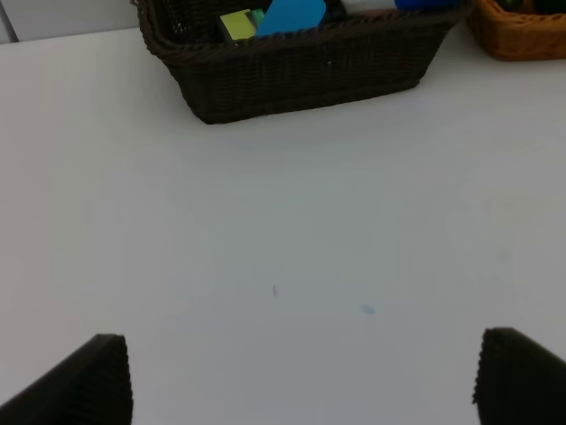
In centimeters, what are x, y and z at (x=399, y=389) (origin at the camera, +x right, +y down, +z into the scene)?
(7.8, 11.8, 36.6)

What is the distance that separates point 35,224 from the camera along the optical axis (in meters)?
0.454

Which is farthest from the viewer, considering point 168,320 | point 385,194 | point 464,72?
point 464,72

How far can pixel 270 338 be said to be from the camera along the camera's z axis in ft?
1.282

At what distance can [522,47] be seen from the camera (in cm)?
56.5

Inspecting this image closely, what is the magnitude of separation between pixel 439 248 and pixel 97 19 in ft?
1.432

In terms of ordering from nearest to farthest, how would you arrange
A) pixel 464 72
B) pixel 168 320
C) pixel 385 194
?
pixel 168 320 → pixel 385 194 → pixel 464 72

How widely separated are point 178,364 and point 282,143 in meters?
0.227

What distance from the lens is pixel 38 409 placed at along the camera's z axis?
0.089 m

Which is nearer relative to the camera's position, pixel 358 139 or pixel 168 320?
pixel 168 320

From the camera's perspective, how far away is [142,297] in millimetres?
413

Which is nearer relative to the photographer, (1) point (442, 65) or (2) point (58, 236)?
(2) point (58, 236)

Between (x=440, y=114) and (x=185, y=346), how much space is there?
330mm

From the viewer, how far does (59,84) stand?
56.0 centimetres

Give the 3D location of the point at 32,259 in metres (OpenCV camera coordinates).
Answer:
(-0.195, 0.037, 0.433)

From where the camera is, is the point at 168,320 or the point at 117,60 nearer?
the point at 168,320

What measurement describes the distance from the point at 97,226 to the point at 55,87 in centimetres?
18.6

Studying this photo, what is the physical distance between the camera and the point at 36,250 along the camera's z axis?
438 mm

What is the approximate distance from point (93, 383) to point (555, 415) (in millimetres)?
81

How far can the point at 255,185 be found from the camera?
481mm

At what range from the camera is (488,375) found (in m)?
0.116

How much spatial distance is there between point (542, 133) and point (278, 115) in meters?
0.252

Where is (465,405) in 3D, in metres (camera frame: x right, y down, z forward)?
(0.119, 0.126, 0.358)
